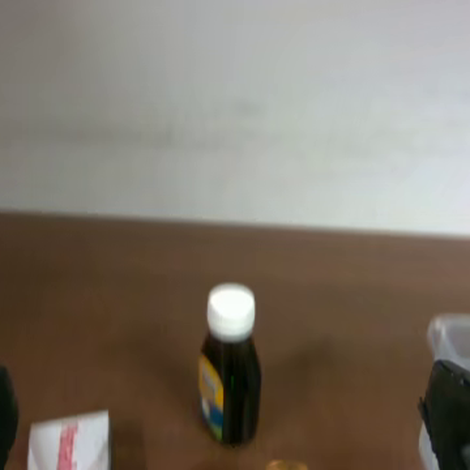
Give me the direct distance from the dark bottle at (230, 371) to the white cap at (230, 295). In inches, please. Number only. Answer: 1.9
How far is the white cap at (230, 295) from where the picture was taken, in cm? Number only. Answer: 27.1
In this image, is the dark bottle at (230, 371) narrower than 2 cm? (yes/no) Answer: no
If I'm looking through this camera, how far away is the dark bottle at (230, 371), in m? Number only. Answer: 0.270
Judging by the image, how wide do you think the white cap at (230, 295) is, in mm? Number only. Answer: 28
